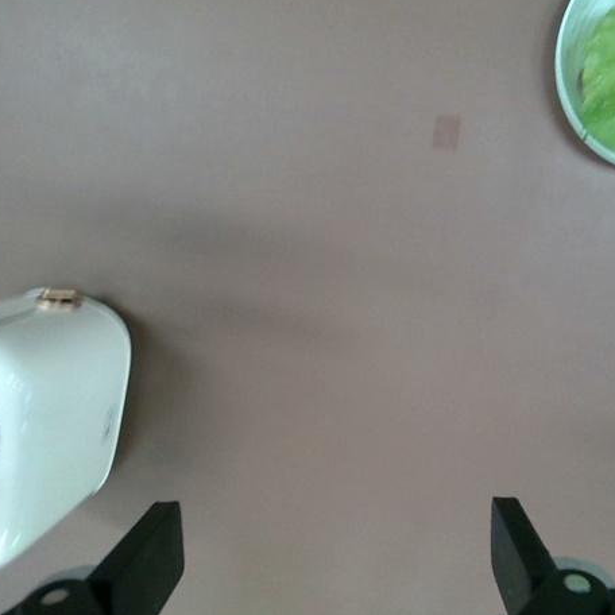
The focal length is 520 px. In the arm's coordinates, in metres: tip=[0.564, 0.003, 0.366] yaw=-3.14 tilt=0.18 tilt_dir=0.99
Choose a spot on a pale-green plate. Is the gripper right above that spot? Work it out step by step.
Pale-green plate: at (573, 77)
Spot straight below the gripper: (397, 287)
Offset right in the picture ≈ 0.156 m
Offset up in the picture ≈ 0.188 m
Picture right, in the arm's axes = (cos(yaw), sin(yaw)) = (cos(-3.14), sin(-3.14)) = (-1.000, -0.002)
Picture up, in the arm's axes = (-sin(yaw), cos(yaw)) = (0.002, -1.000)
Move = offset right × picture right + offset up × picture up = 0.156 × (-1.000, -0.002) + 0.188 × (0.002, -1.000) = (-0.156, -0.188) m
Target = tip + move = (0.564, 0.003) + (-0.156, -0.188) = (0.408, -0.185) m
Length of the move = √((-0.156)² + (-0.188)²) = 0.244 m
Lined up (within 0.02 m)? 0.244 ≥ 0.02, so no
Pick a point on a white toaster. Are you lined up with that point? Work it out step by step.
White toaster: at (31, 428)
Spot straight below the gripper: (397, 287)
Offset right in the picture ≈ -0.289 m
Offset up in the picture ≈ -0.086 m
Picture right, in the arm's axes = (cos(yaw), sin(yaw)) = (cos(-3.14), sin(-3.14)) = (-1.000, -0.002)
Picture up, in the arm's axes = (-sin(yaw), cos(yaw)) = (0.002, -1.000)
Move = offset right × picture right + offset up × picture up = -0.289 × (-1.000, -0.002) + (-0.086) × (0.002, -1.000) = (0.289, 0.087) m
Target = tip + move = (0.564, 0.003) + (0.289, 0.087) = (0.853, 0.090) m
Length of the move = √(0.289² + 0.087²) = 0.302 m
Lined up (within 0.02 m)? 0.302 ≥ 0.02, so no
